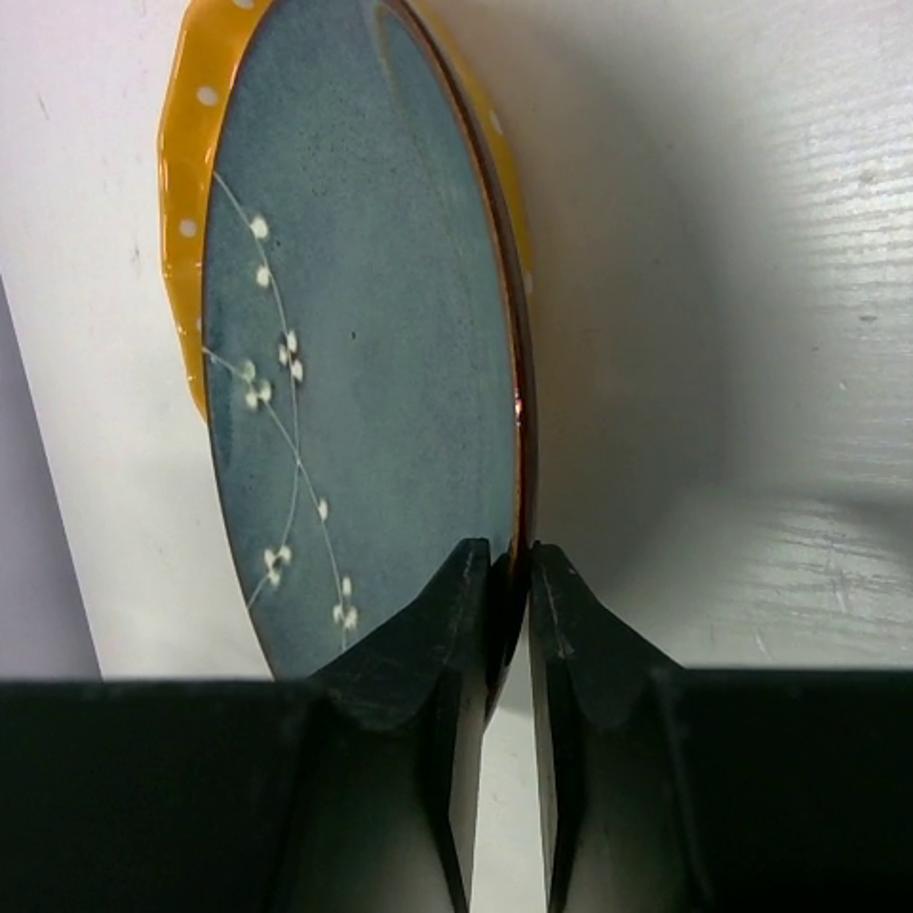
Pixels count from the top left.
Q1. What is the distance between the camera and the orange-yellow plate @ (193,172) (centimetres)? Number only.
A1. 27.8

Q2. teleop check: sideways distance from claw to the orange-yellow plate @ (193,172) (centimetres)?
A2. left: 11.9

